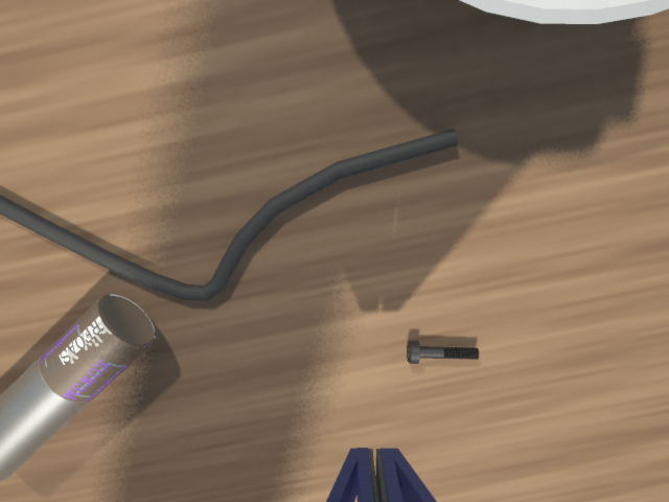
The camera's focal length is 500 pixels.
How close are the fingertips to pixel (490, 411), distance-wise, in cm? Estimated at 6.8 cm.
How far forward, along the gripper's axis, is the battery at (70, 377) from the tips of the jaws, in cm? 2.4 cm.
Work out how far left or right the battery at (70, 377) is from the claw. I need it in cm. My estimate is 8.8 cm left.
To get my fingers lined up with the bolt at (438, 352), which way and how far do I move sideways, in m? About 0.024 m right.
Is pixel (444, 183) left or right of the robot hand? Confirmed: right.
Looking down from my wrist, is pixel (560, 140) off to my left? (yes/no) No
